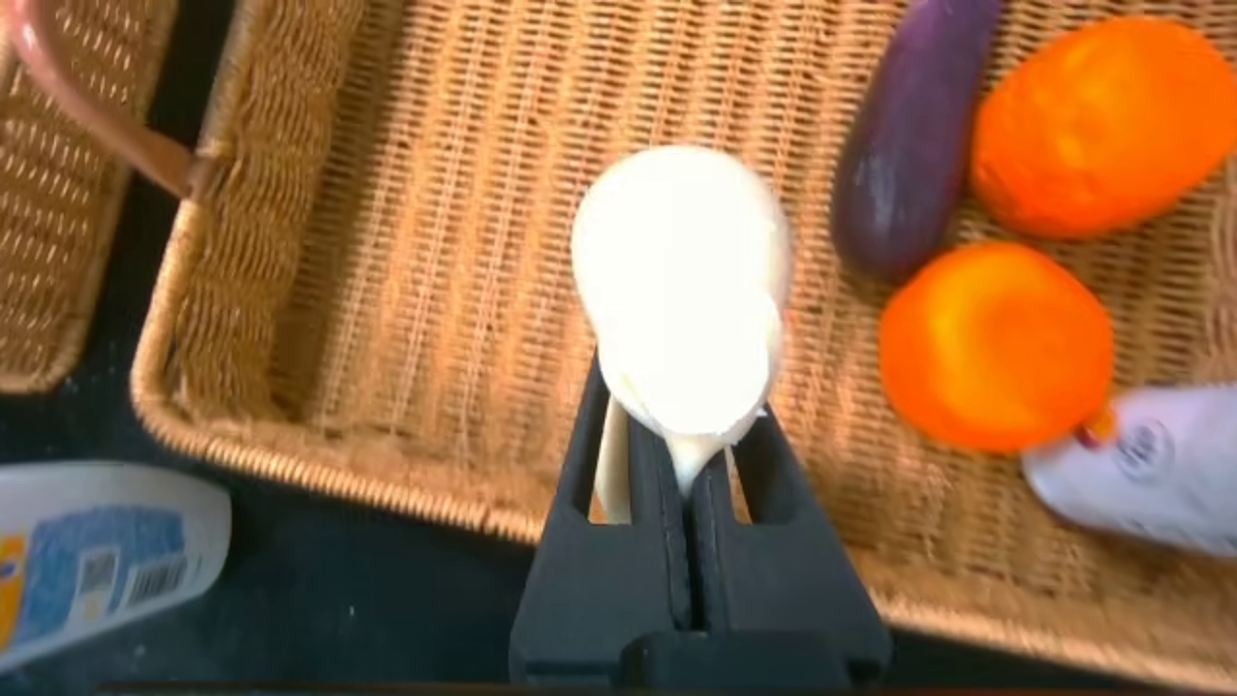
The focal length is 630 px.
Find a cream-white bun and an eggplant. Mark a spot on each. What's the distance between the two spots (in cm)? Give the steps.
Cream-white bun: at (681, 290), depth ≈ 7.8 cm
Eggplant: at (909, 134), depth ≈ 22.7 cm
Offset in the image plane ≈ 12.2 cm
Depth offset = 22.7 - 7.8 = 14.9 cm
Straight-line distance = √(offset in the image plane² + depth offset²) = √(12.2² + 14.9²) = 19.3 cm
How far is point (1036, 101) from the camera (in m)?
0.210
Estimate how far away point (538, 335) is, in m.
0.272
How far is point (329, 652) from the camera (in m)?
0.267
